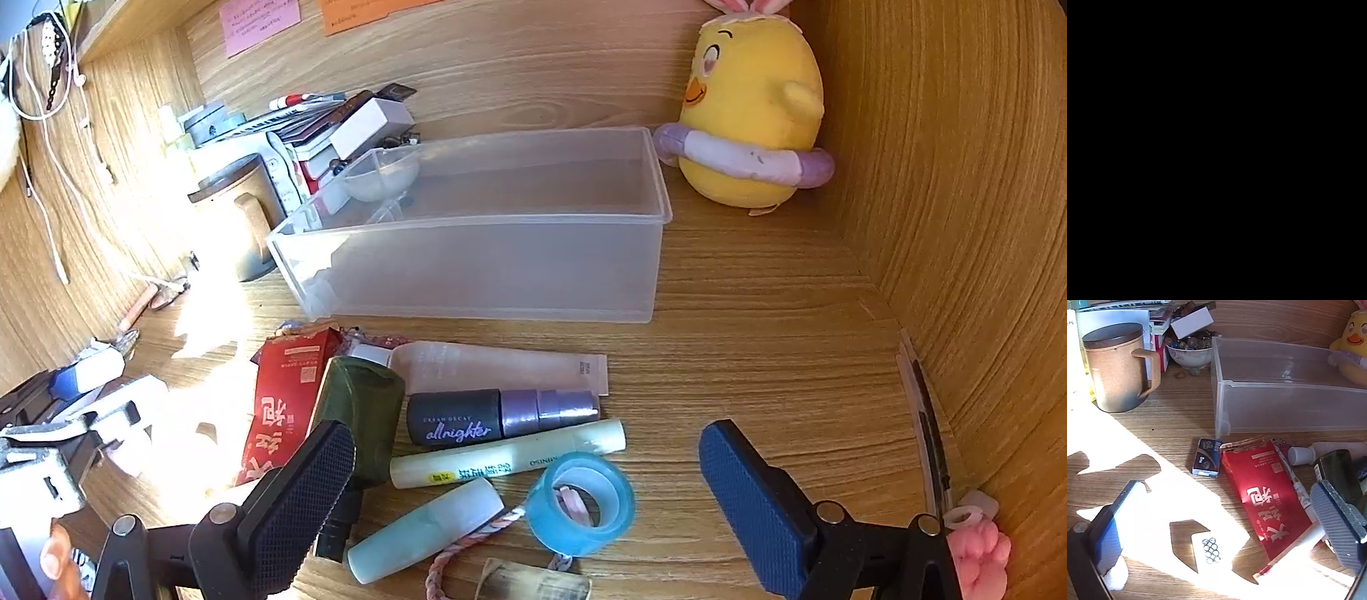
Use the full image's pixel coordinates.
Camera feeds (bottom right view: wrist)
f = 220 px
Query: Guess how far the red packet at (1264,494) is from the lens. In inches, please.
Result: ~7.8 inches
Query: Tell me the distance from the camera to the brown lidded mug at (1120,368). In inches, please.
Result: ~9.6 inches
Query: Could you estimate how much farther the wooden counter at (1166,421) is from the camera than the small dark box at (1208,458) (inches)?
Result: ~2.1 inches
Query: What's the distance from my viewpoint to the spot at pixel (1092,374) (inches)?
Result: ~9.7 inches
Query: Which of the two, the spot at pixel (1364,354) or the spot at pixel (1129,573), is further from the camera?
Result: the spot at pixel (1364,354)
Query: What's nearer the camera in this picture, the spot at pixel (1311,442) or the spot at pixel (1314,543)?
Result: the spot at pixel (1314,543)
Query: Give me the depth of the spot at pixel (1108,392). In inches, please.
Result: ~10.3 inches
Query: Find the depth of the spot at pixel (1294,432). In inches, please.
Result: ~10.9 inches
